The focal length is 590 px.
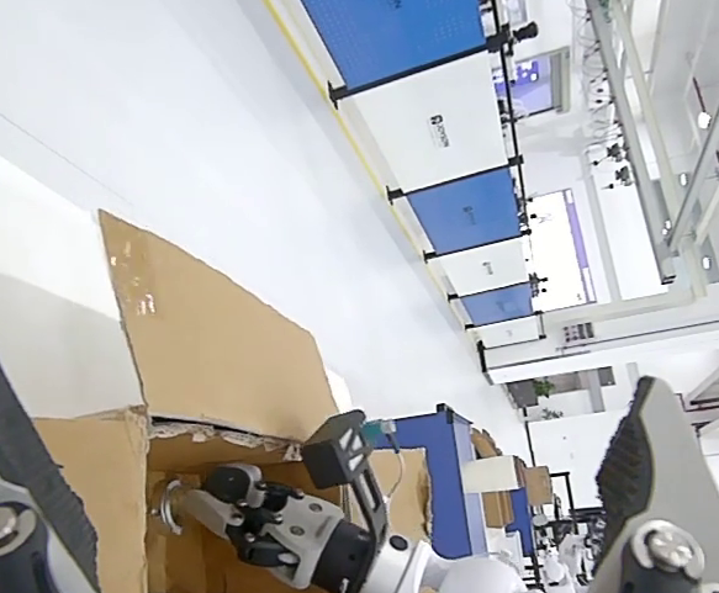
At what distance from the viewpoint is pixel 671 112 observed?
291.12 inches

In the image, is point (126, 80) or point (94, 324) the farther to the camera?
point (126, 80)

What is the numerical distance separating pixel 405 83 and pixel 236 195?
6.515 ft

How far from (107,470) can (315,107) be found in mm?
3538

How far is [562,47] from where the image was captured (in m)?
6.723

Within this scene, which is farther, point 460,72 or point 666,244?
point 666,244

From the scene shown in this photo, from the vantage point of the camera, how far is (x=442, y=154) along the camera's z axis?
463.3cm

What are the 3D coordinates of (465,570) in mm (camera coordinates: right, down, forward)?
(82, 210, 437)

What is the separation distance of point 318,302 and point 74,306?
8.194 feet

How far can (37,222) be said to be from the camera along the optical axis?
0.461m

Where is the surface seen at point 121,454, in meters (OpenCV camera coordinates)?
(-0.109, 0.072, 0.260)

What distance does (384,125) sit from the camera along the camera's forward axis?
430.0cm

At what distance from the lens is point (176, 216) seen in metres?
1.952

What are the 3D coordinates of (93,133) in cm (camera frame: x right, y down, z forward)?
(-73.5, -44.9, 164.4)

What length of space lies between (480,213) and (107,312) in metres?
4.991

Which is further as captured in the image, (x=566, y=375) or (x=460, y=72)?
(x=566, y=375)

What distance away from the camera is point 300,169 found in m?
3.109

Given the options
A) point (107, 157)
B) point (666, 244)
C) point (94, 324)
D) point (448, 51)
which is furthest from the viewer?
point (666, 244)

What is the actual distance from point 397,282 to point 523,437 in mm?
3524

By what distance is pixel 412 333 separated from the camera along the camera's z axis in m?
4.723

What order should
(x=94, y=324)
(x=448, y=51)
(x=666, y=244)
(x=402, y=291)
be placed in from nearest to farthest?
1. (x=94, y=324)
2. (x=448, y=51)
3. (x=402, y=291)
4. (x=666, y=244)

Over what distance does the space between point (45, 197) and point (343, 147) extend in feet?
12.004

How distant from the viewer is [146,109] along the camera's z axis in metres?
1.914
